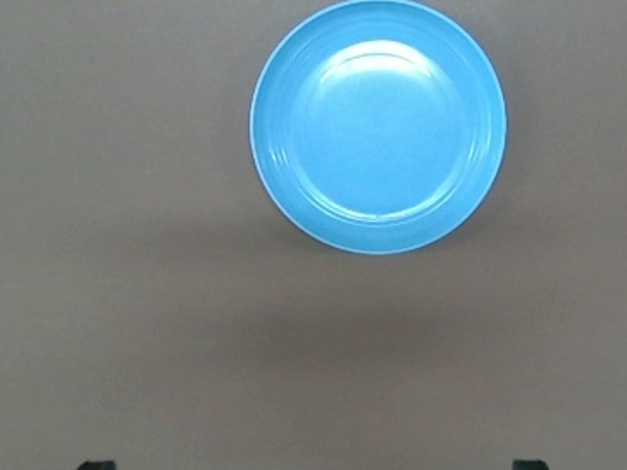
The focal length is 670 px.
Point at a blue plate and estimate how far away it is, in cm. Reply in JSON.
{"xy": [379, 126], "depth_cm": 53.2}
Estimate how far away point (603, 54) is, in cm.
52.9
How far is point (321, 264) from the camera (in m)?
0.560
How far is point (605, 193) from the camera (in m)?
0.552
